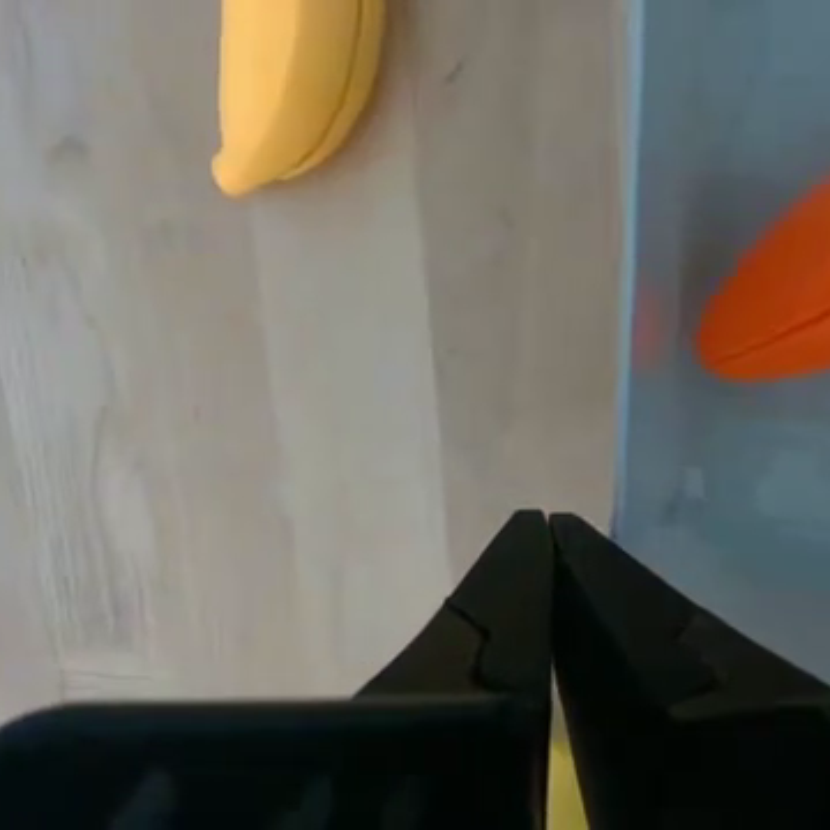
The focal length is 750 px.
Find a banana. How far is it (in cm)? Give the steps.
Position in the image: (298, 86)
Endpoints: (217, 97), (372, 97)
Apparent size = 372 - 217 = 155 px
True size ≈ 3.3 cm
Depth = focal length · true size / apparent size = 750 · 3.3 / 155 = 16.0 cm
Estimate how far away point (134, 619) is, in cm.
23.0
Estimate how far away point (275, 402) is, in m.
0.20
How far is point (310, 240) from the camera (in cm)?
18.7
